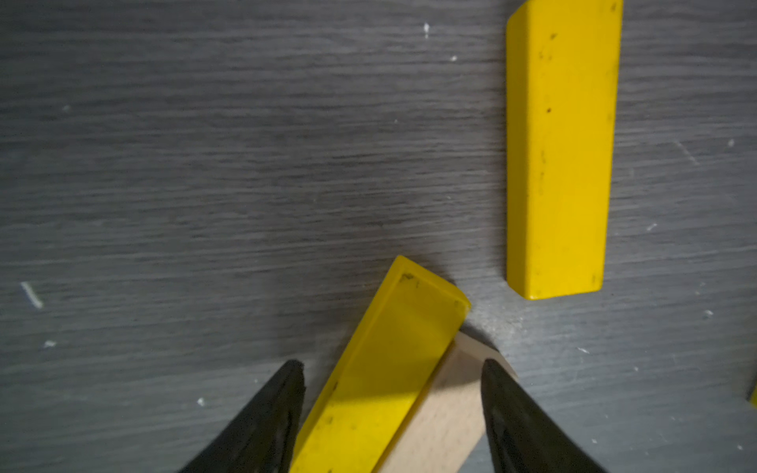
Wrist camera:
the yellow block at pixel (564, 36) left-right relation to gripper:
Right
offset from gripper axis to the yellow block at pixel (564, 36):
Right by 5 centimeters / up by 10 centimeters
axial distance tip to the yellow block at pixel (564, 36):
3 centimeters
